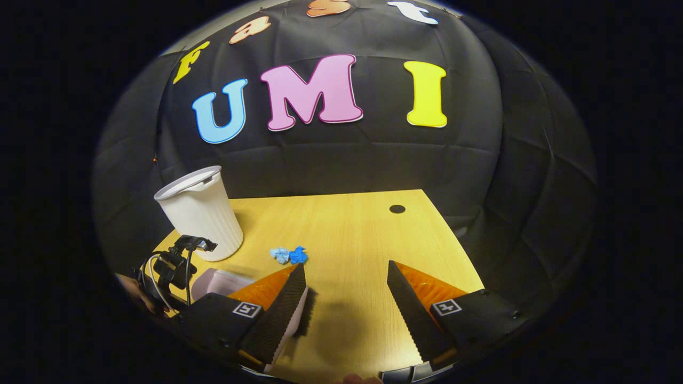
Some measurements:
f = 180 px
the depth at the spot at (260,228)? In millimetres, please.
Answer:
about 509 millimetres
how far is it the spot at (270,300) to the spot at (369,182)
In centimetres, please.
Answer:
about 61.3 centimetres
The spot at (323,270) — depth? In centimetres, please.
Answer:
about 34.7 centimetres
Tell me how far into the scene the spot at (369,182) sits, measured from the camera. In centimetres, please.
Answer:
about 66.0 centimetres
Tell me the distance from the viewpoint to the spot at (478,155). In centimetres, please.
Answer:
about 53.8 centimetres
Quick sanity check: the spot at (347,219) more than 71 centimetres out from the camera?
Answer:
no
